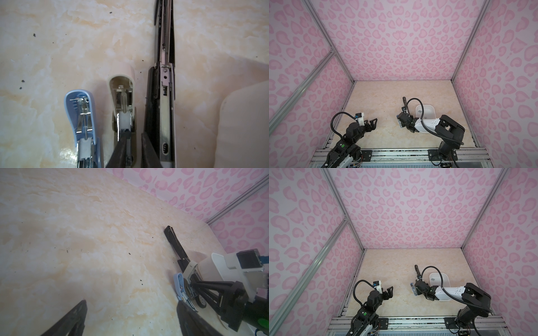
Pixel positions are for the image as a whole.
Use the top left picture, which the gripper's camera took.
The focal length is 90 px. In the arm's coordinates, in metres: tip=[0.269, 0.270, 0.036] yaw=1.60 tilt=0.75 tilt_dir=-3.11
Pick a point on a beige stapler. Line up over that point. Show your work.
Beige stapler: at (121, 94)
Spot straight below the gripper: (132, 135)
Offset right in the picture ≈ -0.010 m
Offset up in the picture ≈ 0.037 m
Picture right, in the arm's axes = (cos(yaw), sin(yaw)) = (cos(1.60), sin(1.60)) = (-0.029, 1.000)
Picture up, in the arm's axes = (-sin(yaw), cos(yaw)) = (-1.000, -0.029)
Move = offset right · picture right + offset up · picture up = -0.010 · (-0.029, 1.000) + 0.037 · (-1.000, -0.029) = (-0.037, -0.011) m
Target = tip + move = (0.269, 0.270) + (-0.037, -0.011) = (0.232, 0.259) m
Length of the move = √((-0.037)² + (-0.011)²) = 0.039 m
Lined up before moving (within 0.02 m)? 0.039 ≥ 0.02, so no
